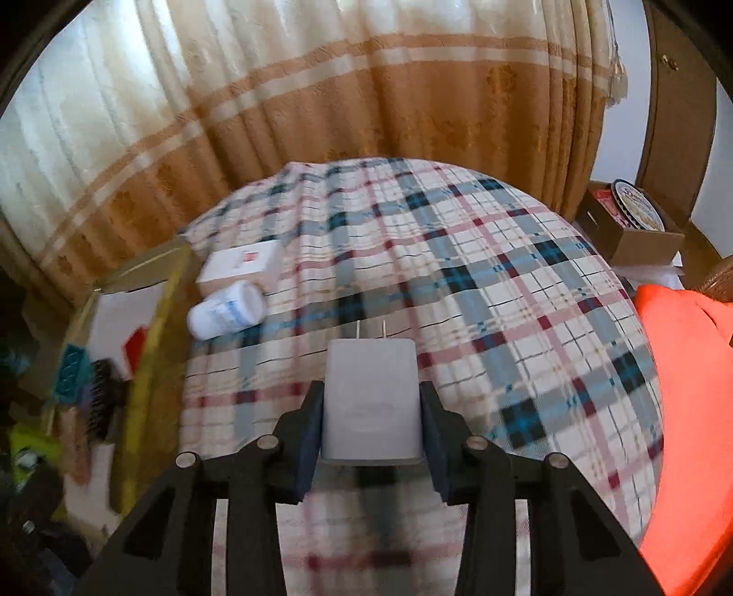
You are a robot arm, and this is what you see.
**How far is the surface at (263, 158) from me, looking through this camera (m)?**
Depth: 0.470m.

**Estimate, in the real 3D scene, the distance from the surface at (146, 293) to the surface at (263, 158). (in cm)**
It comes to 36.0cm.

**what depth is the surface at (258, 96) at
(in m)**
The surface at (258, 96) sits about 0.361m away.

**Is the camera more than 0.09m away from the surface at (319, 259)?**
Yes.

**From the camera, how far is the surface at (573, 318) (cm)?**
That's 14.8cm.

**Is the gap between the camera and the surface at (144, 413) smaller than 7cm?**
No.

